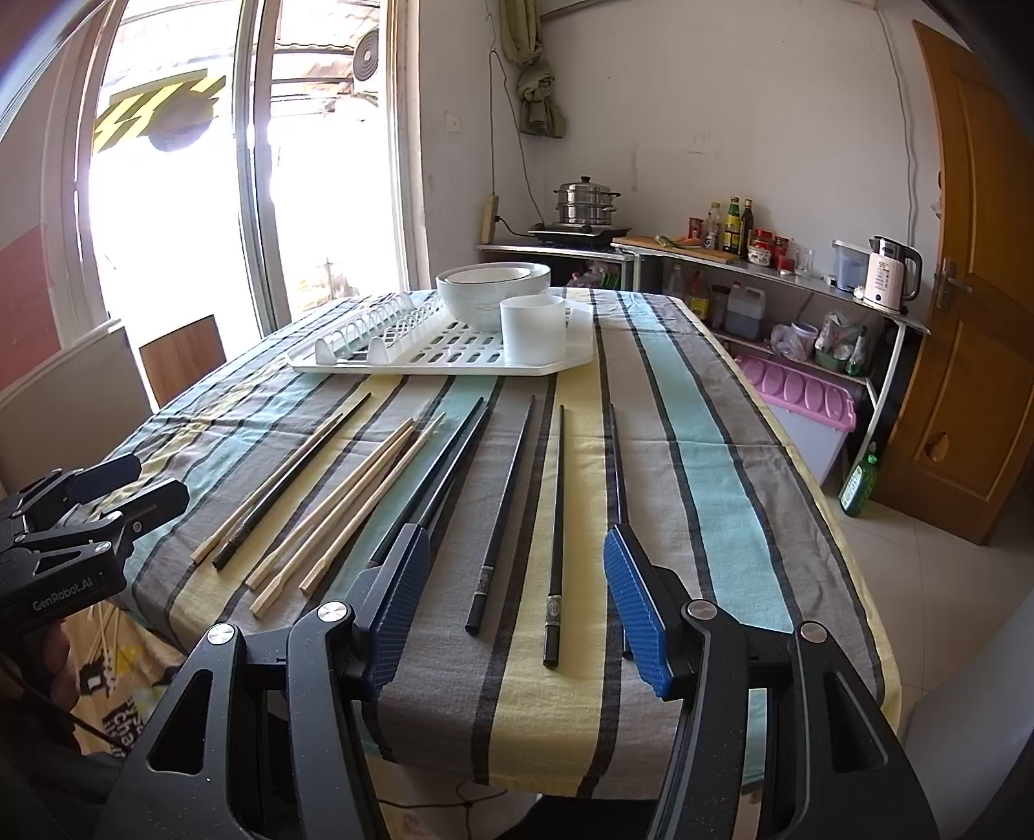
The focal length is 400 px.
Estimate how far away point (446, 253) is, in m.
1.581
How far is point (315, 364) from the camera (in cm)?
44.9
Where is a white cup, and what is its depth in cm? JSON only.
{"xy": [533, 319], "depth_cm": 38.1}
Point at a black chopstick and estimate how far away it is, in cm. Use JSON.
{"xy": [238, 535], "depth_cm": 21.4}
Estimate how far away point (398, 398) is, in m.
0.380
